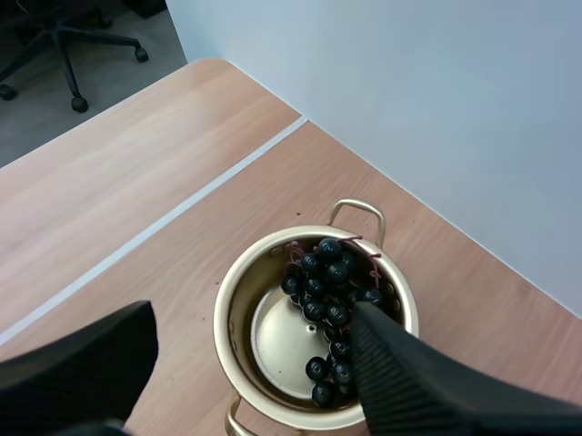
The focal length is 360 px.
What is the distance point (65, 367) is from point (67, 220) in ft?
1.36

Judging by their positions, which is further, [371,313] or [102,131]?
[102,131]

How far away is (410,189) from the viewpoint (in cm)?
42.7

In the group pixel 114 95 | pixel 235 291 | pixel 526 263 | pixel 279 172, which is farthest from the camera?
pixel 114 95

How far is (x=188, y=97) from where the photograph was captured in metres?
0.53

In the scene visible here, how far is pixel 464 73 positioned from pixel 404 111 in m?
0.08

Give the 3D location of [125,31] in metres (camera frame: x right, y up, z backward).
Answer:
(-0.826, 0.929, -1.715)

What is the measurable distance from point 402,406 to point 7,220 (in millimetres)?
507

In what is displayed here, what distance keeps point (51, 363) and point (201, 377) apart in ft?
0.95

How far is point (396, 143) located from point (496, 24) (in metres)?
0.16

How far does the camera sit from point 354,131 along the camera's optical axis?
1.438ft

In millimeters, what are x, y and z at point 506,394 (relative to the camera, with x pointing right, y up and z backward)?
(37, -30, -60)

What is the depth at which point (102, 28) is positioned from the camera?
5.608 feet

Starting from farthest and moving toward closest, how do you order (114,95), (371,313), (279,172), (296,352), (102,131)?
(114,95), (102,131), (279,172), (296,352), (371,313)

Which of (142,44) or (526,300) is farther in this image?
(142,44)

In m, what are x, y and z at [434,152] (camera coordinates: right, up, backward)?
(0.143, 0.070, -0.361)

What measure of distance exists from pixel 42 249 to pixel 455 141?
0.46m

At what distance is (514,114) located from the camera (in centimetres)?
27.4

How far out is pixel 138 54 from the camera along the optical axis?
1558 mm

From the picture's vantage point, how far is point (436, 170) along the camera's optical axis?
1.234 ft

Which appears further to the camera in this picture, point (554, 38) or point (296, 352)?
point (296, 352)

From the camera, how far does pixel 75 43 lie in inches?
65.88

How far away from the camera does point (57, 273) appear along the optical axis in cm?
38.7
